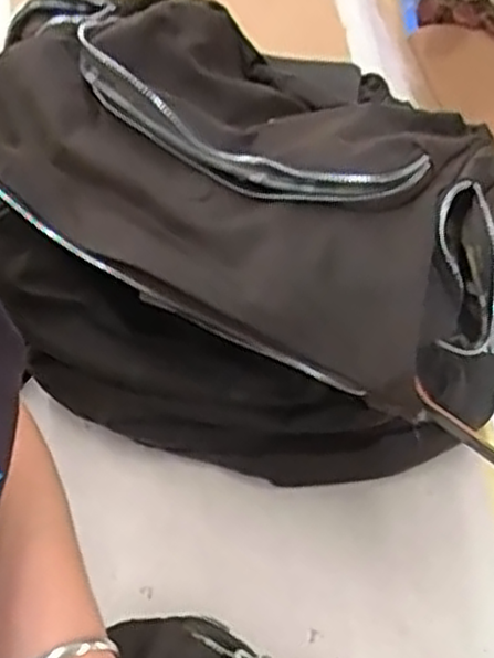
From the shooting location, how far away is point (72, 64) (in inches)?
19.20

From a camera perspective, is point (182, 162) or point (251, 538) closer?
point (182, 162)

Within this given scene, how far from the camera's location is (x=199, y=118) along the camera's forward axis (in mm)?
482

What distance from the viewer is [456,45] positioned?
2.613 feet

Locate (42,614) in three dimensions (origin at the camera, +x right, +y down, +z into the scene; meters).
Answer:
(-0.082, 0.114, 0.311)

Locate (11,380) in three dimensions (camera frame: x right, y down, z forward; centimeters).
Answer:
(-7.8, 1.8, 27.1)

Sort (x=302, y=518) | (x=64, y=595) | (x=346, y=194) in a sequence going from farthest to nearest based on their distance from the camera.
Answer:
(x=302, y=518)
(x=346, y=194)
(x=64, y=595)

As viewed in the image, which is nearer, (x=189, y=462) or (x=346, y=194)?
(x=346, y=194)

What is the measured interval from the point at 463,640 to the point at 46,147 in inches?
15.17

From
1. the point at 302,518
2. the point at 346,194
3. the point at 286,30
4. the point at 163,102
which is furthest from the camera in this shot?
the point at 286,30

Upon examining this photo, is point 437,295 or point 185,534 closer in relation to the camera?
point 437,295

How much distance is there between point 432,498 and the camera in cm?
52.3

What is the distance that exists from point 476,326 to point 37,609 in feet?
0.878

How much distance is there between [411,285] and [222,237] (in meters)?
0.099

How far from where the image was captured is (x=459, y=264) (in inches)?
16.86

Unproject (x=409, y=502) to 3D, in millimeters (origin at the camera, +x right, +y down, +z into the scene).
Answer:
(109, 117, 523)

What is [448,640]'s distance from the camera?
474 millimetres

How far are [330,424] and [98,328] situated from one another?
15.1 centimetres

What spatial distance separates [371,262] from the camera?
1.331ft

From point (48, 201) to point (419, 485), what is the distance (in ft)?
0.951

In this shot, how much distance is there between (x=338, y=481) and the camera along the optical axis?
53.7cm

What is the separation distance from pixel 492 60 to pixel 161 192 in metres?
0.466

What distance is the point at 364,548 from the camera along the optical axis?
1.675 ft
